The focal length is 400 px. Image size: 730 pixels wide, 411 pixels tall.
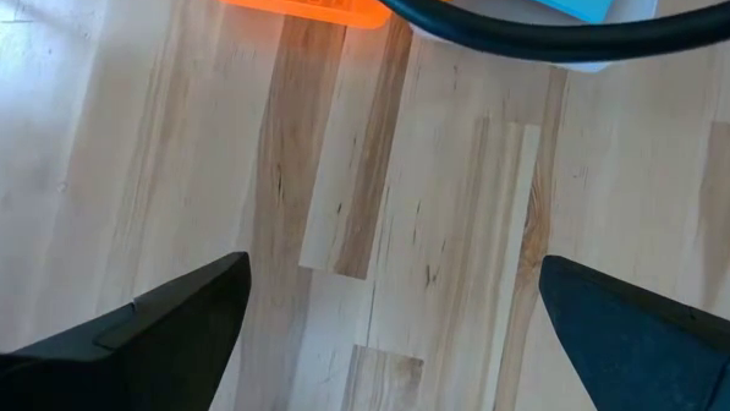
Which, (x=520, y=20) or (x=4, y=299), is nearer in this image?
(x=520, y=20)

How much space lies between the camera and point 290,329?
25.2 cm

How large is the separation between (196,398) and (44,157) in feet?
0.96

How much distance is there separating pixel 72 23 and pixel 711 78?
42.9cm

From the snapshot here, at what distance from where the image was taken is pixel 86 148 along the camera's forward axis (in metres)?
0.28

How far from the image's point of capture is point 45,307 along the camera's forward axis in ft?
0.90

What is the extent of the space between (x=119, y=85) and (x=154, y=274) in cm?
13.7

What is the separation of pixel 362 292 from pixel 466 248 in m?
0.07

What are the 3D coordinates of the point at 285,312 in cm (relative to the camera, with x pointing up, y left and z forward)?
(-6.8, 5.0, 25.3)

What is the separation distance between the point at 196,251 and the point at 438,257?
159 mm

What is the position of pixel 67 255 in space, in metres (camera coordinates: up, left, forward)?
(-0.035, 0.207, 0.275)

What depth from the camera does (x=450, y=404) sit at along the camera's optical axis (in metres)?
0.24

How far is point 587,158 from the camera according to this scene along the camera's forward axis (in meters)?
0.24

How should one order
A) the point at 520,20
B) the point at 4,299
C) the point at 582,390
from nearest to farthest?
the point at 582,390, the point at 520,20, the point at 4,299

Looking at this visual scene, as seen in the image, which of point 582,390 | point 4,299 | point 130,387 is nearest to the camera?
point 130,387

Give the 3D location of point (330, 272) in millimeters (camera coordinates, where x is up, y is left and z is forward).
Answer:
(-42, 21, 252)

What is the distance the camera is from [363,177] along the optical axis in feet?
0.83

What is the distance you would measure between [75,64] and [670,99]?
0.40m

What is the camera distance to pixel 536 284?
0.23 meters

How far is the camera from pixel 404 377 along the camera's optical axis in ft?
0.79

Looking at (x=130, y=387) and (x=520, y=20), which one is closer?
(x=130, y=387)

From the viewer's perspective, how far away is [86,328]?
65 mm
